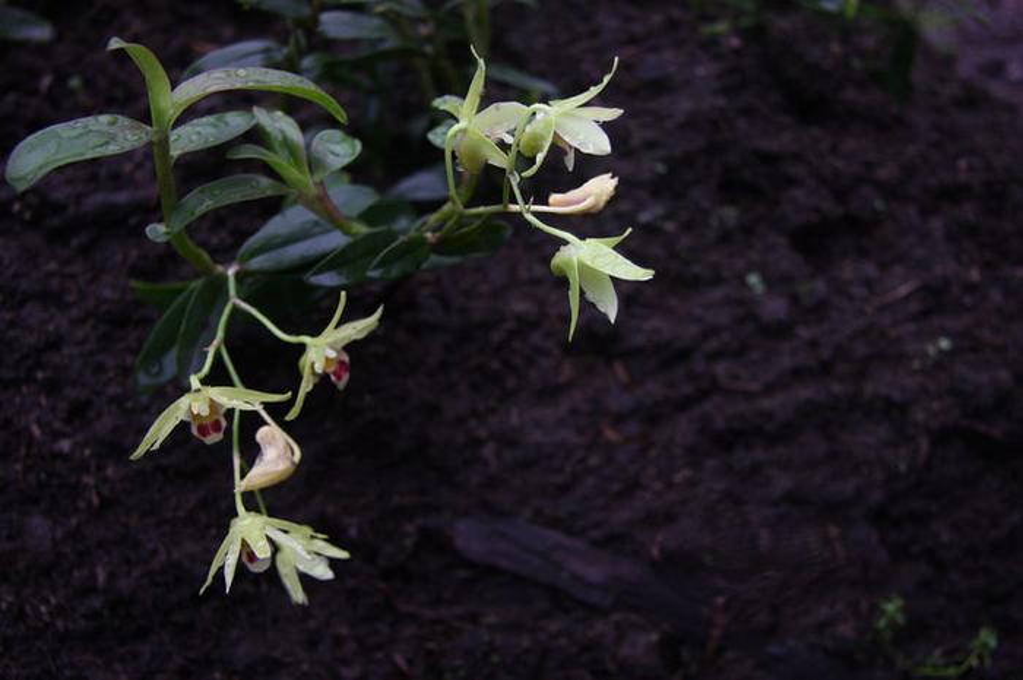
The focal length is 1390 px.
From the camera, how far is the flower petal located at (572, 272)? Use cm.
35.5 cm
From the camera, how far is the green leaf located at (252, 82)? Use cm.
35.5 cm
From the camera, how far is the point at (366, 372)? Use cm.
47.3 cm
